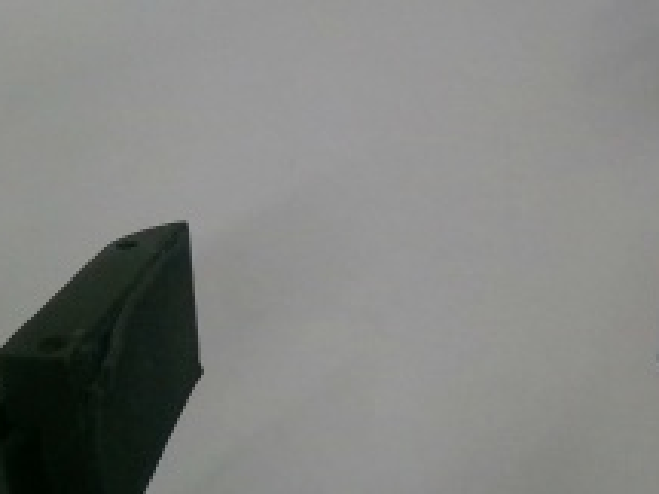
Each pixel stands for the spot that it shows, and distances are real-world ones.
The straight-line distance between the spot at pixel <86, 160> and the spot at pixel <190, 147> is 3.3 centimetres.
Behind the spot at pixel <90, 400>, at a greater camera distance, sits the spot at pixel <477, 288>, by 16.2 centimetres.
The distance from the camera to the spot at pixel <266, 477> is 17.8 centimetres.
